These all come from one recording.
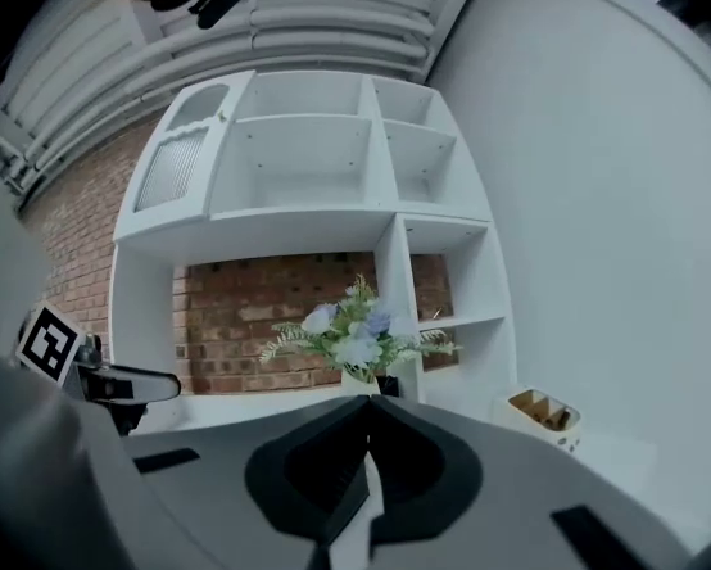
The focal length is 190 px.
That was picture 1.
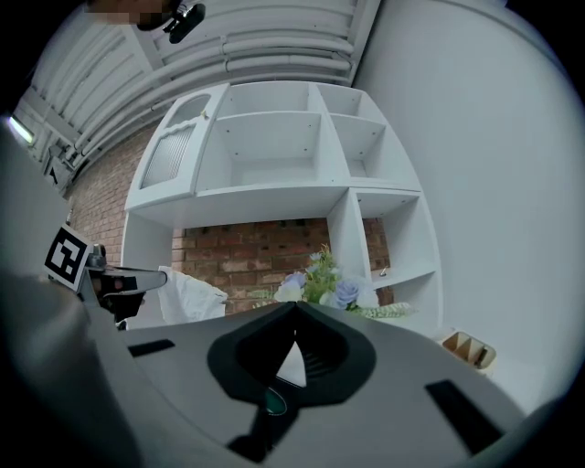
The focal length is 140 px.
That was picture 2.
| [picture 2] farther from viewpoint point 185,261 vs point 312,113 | Point 185,261. |
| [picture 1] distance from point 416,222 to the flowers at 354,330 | 31 centimetres. |
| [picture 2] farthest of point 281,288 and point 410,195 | Point 410,195. |
